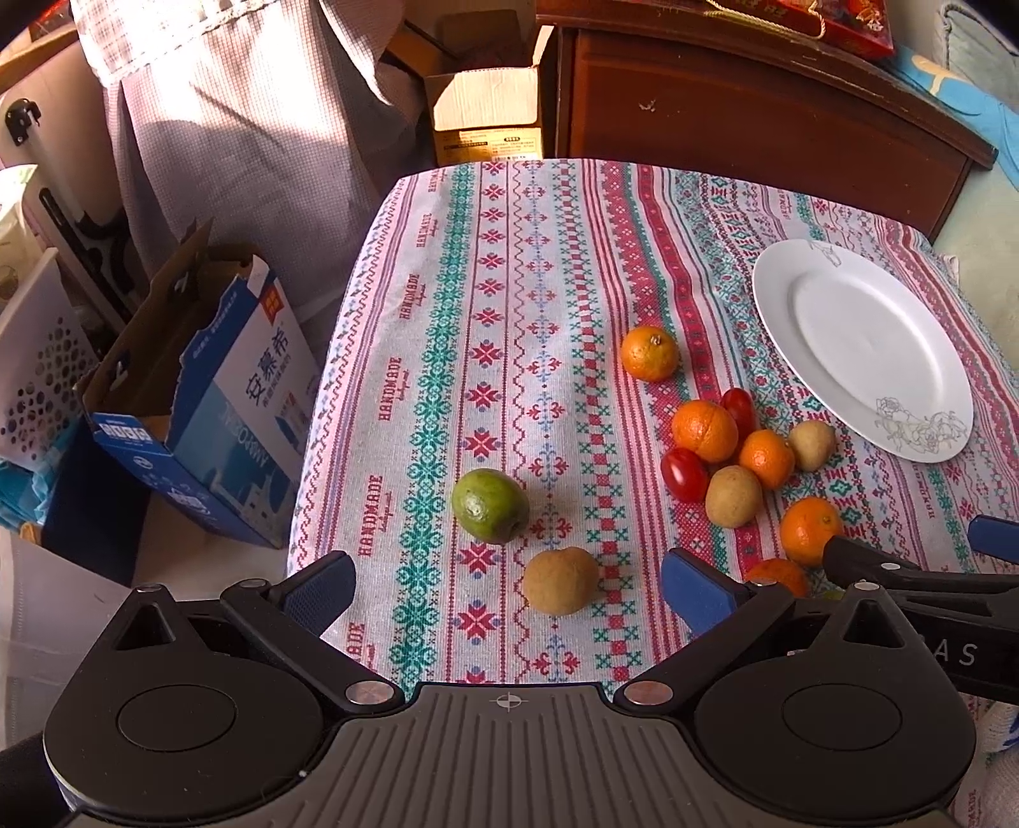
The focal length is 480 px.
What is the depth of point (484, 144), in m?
0.49
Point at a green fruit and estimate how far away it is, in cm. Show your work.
Position in the image: (490, 504)
Edge pixels: (468, 472), (512, 539)
Apparent span = √((512 − 468)² + (539 − 472)²) = 80 px
Actual span ≈ 3.2 cm
Depth = focal length × actual span ÷ apparent span = 480 × 3.2 ÷ 80 = 19.2 cm
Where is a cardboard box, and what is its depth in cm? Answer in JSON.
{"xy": [486, 113], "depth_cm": 43.7}
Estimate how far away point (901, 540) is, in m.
0.20
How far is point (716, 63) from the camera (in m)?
0.27
